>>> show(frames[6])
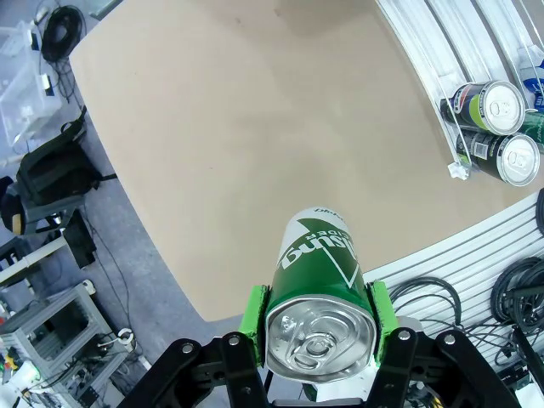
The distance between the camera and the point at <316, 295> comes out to 11 centimeters.
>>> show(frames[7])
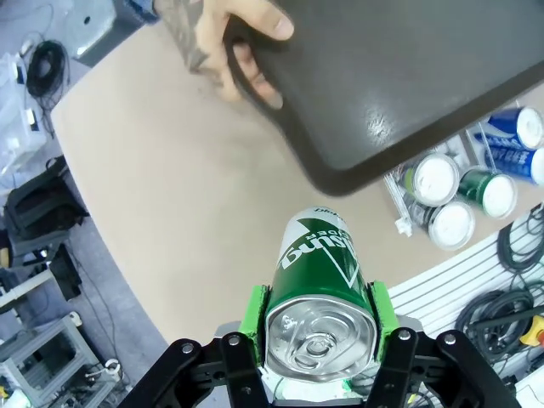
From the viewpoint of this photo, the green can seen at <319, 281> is 12 centimeters away.
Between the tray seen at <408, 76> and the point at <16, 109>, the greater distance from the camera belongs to the point at <16, 109>.
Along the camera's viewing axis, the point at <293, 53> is 28 centimeters out.
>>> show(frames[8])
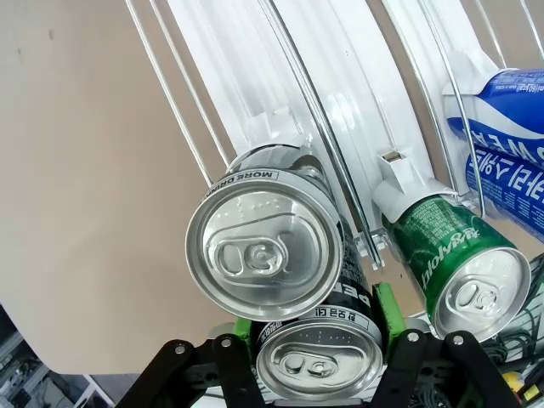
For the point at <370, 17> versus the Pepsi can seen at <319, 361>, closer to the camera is the Pepsi can seen at <319, 361>.
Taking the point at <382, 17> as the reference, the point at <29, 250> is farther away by 12 centimeters.
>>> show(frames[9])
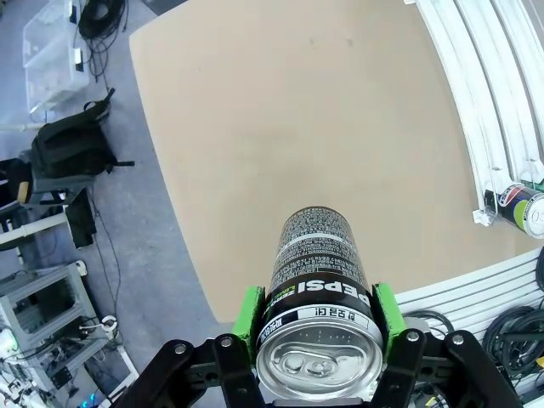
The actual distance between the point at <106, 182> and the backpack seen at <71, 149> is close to 37 centimeters.
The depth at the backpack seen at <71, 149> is 129 centimeters.
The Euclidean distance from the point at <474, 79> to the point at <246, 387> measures 49 centimeters.
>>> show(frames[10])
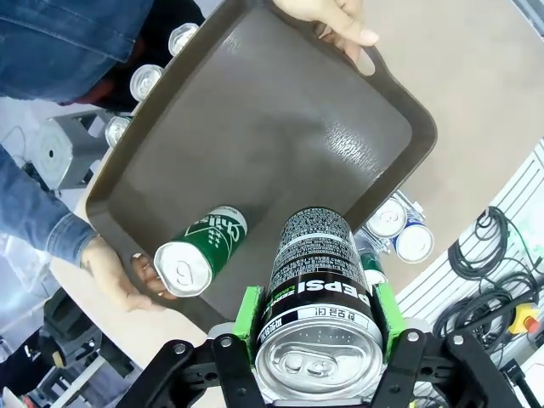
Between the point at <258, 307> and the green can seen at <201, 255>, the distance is 13 centimeters.
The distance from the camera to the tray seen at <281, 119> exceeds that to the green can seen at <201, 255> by 10 centimeters.
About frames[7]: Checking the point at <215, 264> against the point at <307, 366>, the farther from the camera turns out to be the point at <215, 264>.
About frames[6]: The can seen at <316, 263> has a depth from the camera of 13 centimeters.
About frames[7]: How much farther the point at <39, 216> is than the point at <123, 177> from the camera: 75 centimeters.
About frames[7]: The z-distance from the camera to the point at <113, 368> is 178 centimeters.
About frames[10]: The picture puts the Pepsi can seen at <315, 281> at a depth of 12 centimeters.
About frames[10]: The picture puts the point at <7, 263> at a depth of 191 centimeters.
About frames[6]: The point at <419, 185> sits 41 centimeters from the camera.
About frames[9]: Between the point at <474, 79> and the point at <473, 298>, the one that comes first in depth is the point at <474, 79>.
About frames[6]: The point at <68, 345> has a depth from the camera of 148 centimeters.
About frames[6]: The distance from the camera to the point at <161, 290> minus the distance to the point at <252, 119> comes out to 127 centimeters.
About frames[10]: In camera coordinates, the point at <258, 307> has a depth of 13 centimeters.
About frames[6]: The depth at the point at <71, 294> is 164 centimeters.
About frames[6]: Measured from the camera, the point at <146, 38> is 42 centimeters away.
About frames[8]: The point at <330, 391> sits 11 centimeters from the camera.
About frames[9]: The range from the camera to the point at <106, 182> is 162 centimeters.
